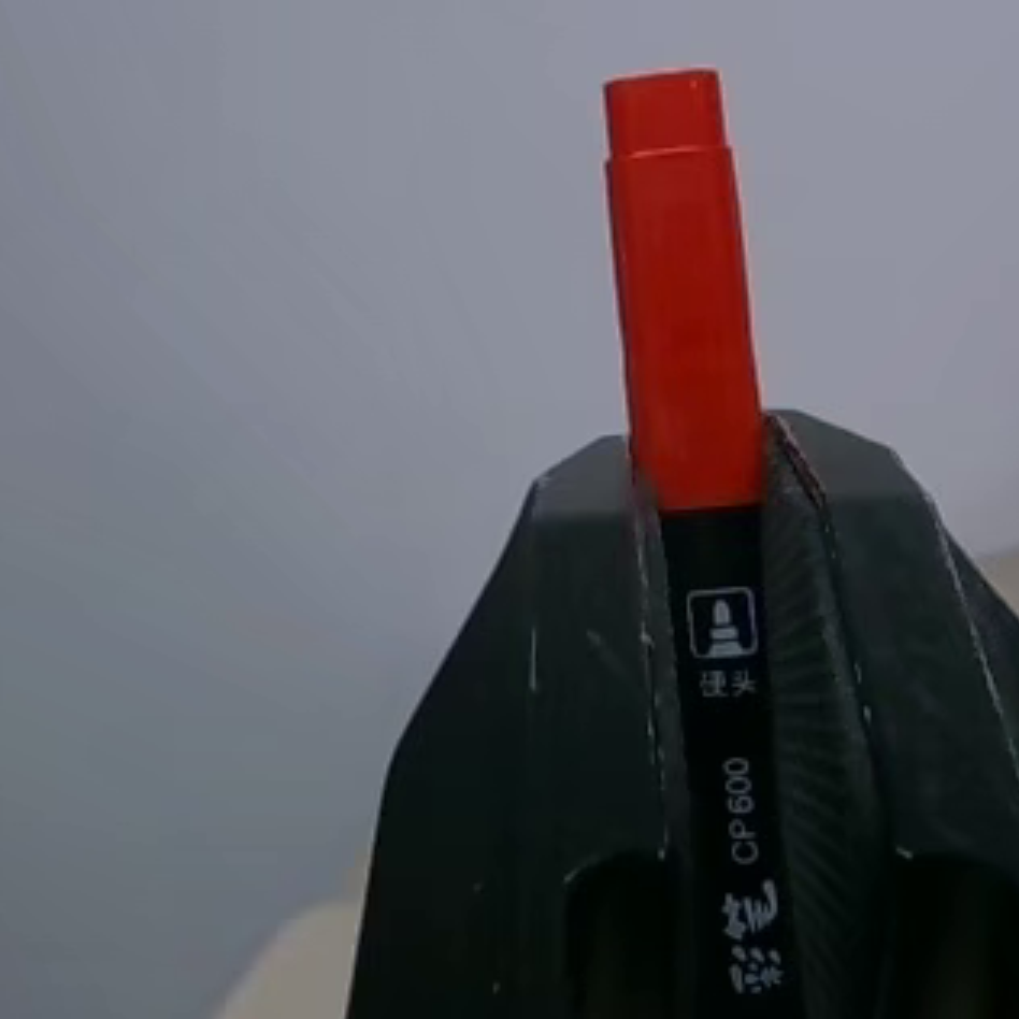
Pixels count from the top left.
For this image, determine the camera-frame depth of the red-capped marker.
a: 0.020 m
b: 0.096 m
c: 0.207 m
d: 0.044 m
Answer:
b
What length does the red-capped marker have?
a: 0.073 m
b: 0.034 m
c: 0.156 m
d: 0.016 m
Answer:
b
